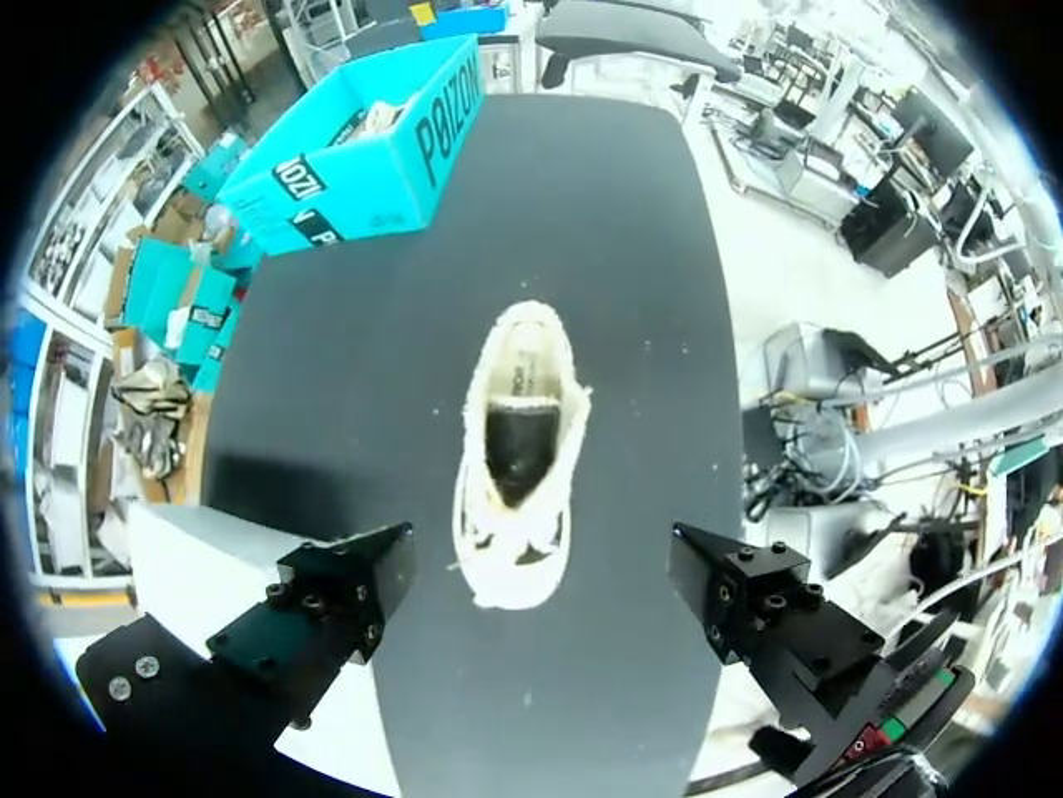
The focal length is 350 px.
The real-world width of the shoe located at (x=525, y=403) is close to 7.8 centimeters.
